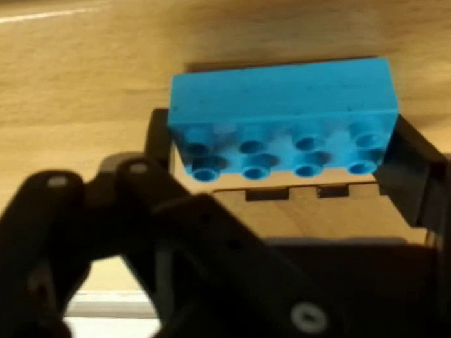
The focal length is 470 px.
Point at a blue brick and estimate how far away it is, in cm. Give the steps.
Position in the image: (299, 119)
Opposite edges: (171, 132), (397, 113)
Apparent span = √((397 - 171)² + (132 - 113)²) = 227 px
Real span ≈ 6.6 cm
Distance from the camera = focal length · real span / apparent span = 470 · 6.6 / 227 = 13.7 cm
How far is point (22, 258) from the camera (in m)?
0.086
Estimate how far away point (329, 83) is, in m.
0.144
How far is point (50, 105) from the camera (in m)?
0.187
